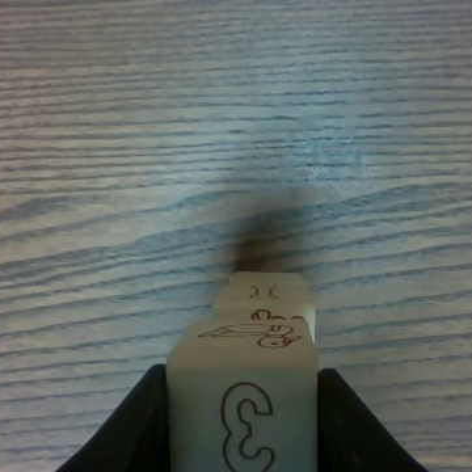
To line the gripper up with the small pale wooden cube at pixel <241, 365>, it needs to move 0.1 inches left.
Relative to where the jaws point in the wrist view, the small pale wooden cube at pixel <241, 365> is 0.6 inches up.
The estimated depth of the small pale wooden cube at pixel <241, 365> from the camera is 3.2 inches.
